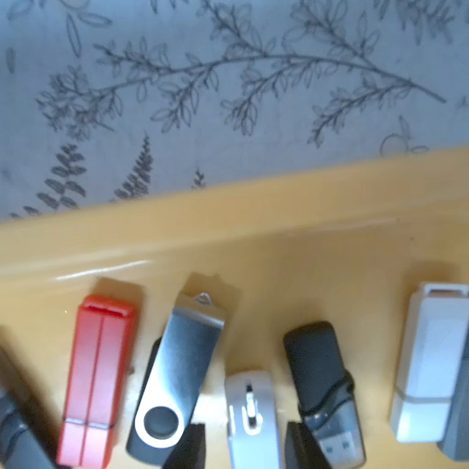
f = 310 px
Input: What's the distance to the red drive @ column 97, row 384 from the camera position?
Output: 3.9in
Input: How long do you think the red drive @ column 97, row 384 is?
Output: 2.2in
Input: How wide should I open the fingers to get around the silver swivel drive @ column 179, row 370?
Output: 0.7in
